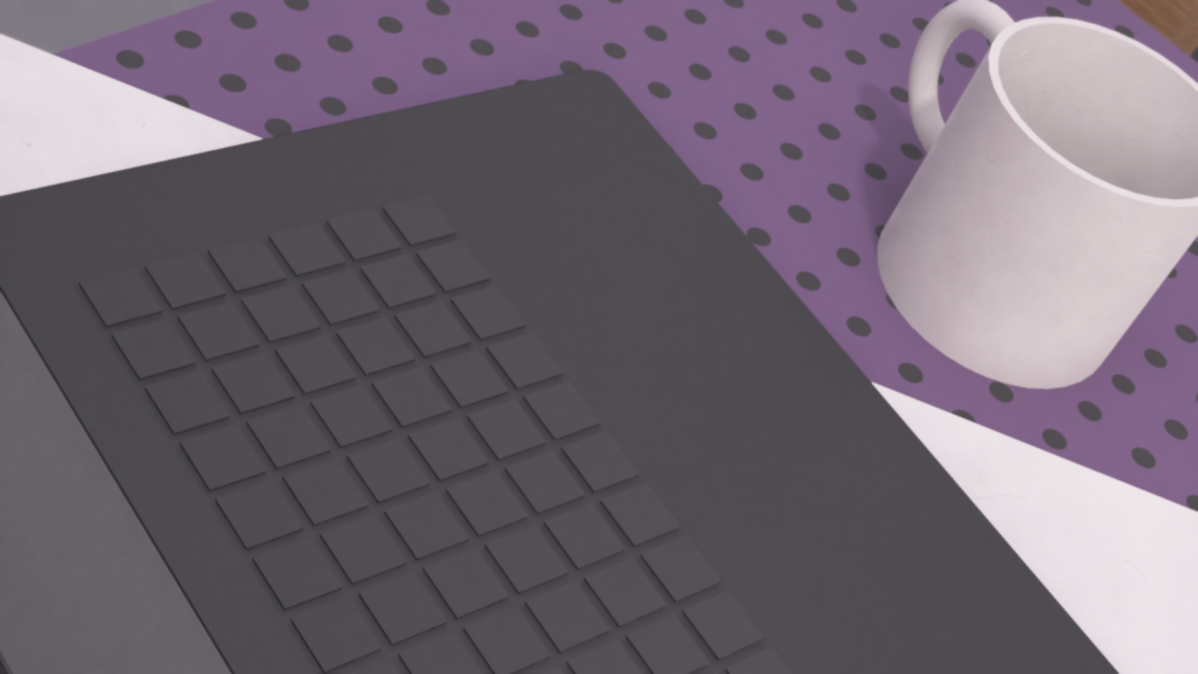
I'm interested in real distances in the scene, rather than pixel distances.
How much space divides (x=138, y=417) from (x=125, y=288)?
0.04 m

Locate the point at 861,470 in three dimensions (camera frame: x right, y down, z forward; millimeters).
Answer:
(75, 38, 560)

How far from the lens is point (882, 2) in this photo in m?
0.75

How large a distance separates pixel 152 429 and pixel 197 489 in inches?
0.82

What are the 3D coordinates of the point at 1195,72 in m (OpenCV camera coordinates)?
(0.241, -0.107, 0.791)

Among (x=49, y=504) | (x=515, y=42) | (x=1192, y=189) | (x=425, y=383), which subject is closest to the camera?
(x=49, y=504)

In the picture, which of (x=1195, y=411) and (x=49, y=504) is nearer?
(x=49, y=504)

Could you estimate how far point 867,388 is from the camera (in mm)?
584

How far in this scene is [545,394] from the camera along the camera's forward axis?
0.54 m

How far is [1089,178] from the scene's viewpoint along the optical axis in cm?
56.8

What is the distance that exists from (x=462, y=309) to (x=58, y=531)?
0.22m

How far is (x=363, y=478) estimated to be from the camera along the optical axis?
50.0 centimetres

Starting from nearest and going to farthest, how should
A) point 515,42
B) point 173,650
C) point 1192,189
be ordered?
point 173,650 < point 1192,189 < point 515,42

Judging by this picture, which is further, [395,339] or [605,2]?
[605,2]

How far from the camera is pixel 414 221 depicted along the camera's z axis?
0.57 m

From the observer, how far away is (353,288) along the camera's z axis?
543 millimetres

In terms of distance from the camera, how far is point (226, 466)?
19.23 inches

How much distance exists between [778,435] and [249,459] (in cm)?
15.4

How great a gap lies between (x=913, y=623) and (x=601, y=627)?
0.299 feet

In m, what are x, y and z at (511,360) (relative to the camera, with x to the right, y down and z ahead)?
(-0.024, 0.007, 0.544)

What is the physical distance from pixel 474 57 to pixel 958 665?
0.26 m

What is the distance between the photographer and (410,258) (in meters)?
0.56

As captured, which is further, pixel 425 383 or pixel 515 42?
pixel 515 42
